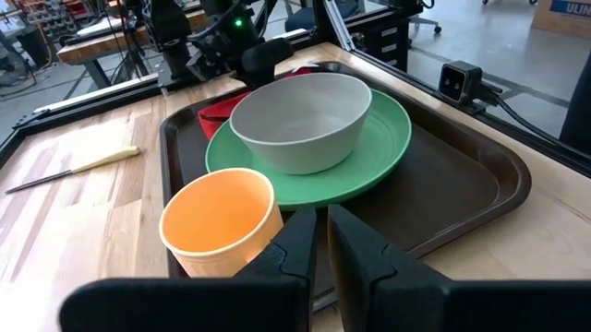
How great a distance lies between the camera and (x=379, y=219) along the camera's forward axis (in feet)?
0.974

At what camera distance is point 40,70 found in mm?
4247

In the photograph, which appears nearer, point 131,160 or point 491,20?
point 131,160

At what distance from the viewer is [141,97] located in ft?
2.285

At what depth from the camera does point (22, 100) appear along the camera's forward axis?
3.446 metres

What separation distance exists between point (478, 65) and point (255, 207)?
2585 mm

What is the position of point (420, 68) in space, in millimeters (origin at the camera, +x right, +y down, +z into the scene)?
(995, -807, 2404)

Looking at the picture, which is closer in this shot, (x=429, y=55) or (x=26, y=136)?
(x=26, y=136)

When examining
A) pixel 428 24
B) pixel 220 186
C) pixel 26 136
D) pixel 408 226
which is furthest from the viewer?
pixel 428 24

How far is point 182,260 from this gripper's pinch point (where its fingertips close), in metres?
0.133

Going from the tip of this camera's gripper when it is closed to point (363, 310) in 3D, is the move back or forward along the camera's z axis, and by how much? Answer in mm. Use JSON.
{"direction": "back", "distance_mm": 38}

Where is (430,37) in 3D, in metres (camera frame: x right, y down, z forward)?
(1.297, -1.277, 2.887)

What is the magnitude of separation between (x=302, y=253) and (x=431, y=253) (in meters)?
0.209

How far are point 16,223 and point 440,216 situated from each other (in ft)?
1.787

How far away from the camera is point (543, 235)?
25.3 centimetres

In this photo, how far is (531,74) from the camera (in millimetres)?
2005

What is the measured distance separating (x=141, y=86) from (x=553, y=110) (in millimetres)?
2062

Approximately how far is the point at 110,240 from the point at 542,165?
1.608ft

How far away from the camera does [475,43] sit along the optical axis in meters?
2.566

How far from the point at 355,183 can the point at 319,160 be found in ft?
0.154

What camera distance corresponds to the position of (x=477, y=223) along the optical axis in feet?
0.824

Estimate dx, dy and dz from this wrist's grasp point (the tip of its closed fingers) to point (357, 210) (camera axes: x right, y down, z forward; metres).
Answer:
(0.053, 0.025, 0.202)

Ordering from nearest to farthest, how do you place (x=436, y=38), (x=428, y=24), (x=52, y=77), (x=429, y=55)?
(x=429, y=55) < (x=436, y=38) < (x=428, y=24) < (x=52, y=77)

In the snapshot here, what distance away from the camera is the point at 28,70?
4.079 meters

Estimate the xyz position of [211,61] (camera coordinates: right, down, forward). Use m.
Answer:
(-0.117, -0.146, 0.407)

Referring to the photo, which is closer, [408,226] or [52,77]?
[408,226]

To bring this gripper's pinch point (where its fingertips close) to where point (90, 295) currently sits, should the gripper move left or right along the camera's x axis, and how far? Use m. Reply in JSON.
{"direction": "left", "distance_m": 0.035}
